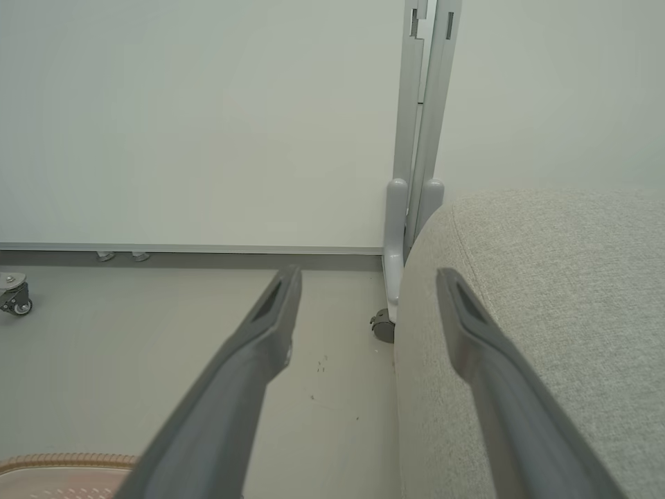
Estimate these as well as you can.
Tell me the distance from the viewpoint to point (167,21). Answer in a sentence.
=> Point (167,21) sits 516 mm from the camera.
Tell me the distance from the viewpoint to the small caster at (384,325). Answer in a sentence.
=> The small caster at (384,325) sits 601 mm from the camera.
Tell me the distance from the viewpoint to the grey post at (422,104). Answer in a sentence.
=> The grey post at (422,104) sits 563 mm from the camera.
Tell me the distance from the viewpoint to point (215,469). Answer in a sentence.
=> Point (215,469) sits 59 mm from the camera.
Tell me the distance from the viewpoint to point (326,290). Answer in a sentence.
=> Point (326,290) sits 734 mm from the camera.
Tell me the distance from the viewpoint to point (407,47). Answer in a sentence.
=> Point (407,47) sits 515 mm from the camera.
